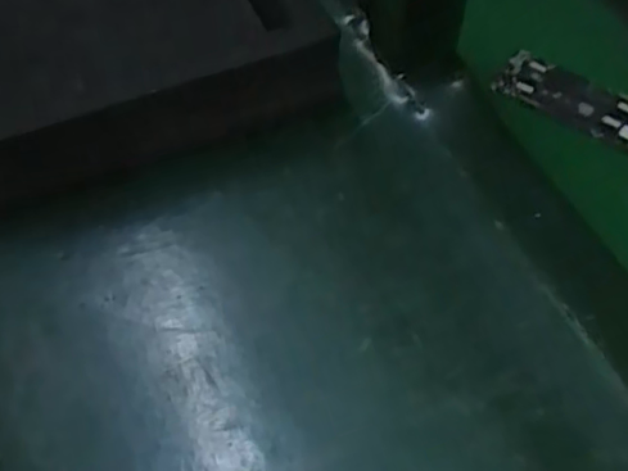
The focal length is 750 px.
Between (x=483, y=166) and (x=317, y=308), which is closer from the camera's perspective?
(x=317, y=308)

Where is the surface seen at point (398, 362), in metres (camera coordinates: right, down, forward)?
(0.040, 0.061, 0.356)

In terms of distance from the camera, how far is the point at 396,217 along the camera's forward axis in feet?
1.328

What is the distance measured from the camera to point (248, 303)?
373 mm

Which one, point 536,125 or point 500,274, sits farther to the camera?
point 536,125

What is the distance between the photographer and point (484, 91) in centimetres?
45.1

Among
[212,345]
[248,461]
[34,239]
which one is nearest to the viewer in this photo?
[248,461]

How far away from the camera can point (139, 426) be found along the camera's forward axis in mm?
336

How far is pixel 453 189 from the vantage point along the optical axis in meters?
0.410

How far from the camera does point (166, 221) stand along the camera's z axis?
0.409 meters

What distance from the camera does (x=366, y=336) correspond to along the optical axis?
0.363m

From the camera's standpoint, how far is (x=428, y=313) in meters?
0.370

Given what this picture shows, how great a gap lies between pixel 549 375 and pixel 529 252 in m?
0.068

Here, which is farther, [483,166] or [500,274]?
[483,166]

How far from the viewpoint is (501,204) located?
15.89 inches

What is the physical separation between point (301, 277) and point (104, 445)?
0.124 meters

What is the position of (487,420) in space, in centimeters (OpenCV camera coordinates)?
(7.8, 8.4, 33.8)

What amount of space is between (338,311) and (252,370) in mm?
52

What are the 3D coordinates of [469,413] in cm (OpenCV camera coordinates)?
(7.1, 8.1, 34.0)

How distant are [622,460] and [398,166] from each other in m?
0.190

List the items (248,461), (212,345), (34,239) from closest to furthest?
(248,461)
(212,345)
(34,239)

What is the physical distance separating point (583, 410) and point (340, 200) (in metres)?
0.163

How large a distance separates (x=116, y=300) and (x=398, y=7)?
236mm
